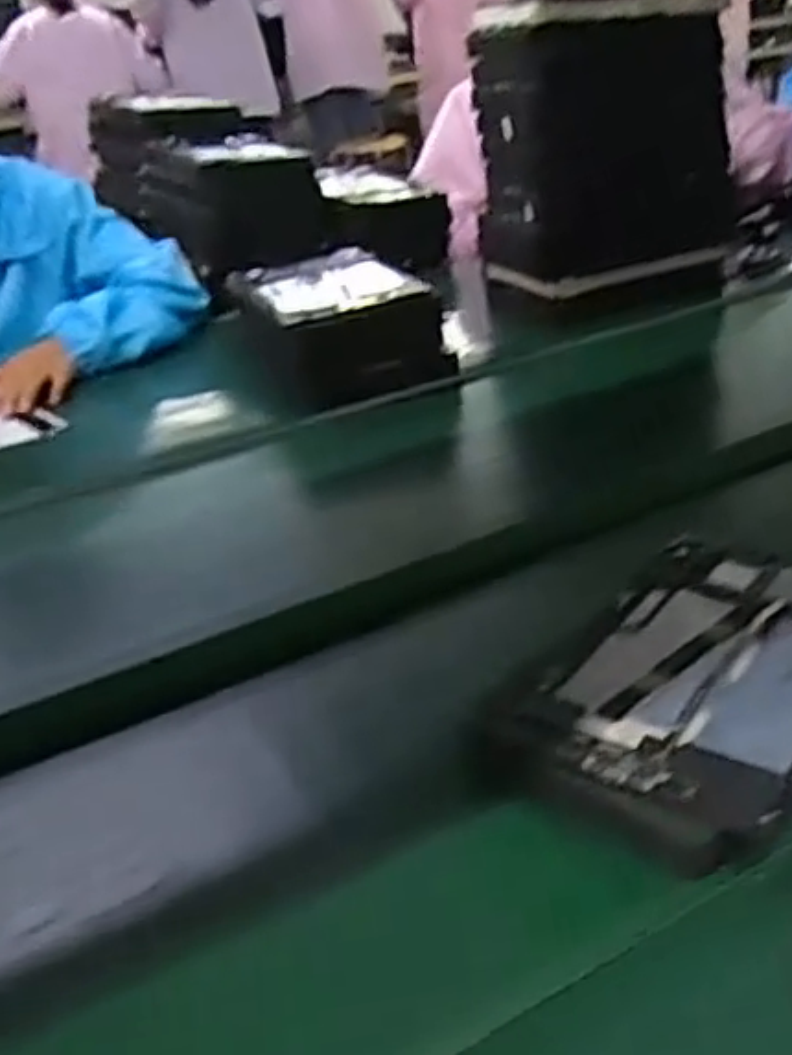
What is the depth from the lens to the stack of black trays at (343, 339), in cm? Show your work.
Edges: (257, 349), (441, 300)
Actual size parallel to the image plane ≈ 19.8 cm
Size in the image = √((441 − 257)² + (349 − 300)²) = 190 px
Focal length ≈ 1080 px
Distance = focal length × actual size / size in the image = 1080 × 19.8 / 190 = 112.5 cm
